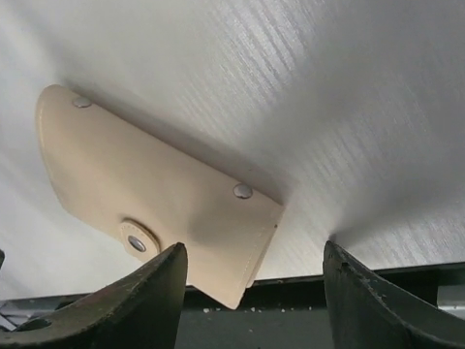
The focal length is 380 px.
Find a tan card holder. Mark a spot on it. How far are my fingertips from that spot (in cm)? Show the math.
Where the fingertips would meet: at (254, 249), depth ≈ 14.9 cm
Tan card holder: at (142, 192), depth ≈ 14.8 cm
Ahead = object depth - fingertip depth = 14.8 - 14.9 = -0.1 cm
Right of the fingertips ≈ -4.4 cm
Down from the fingertips ≈ -2.2 cm
Straight-line distance = √(ahead² + right² + down²) = √((-0.1)² + (-4.4)² + (-2.2)²) = 4.9 cm
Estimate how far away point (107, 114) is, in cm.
14.6
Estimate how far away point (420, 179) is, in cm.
11.1
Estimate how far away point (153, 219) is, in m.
0.156
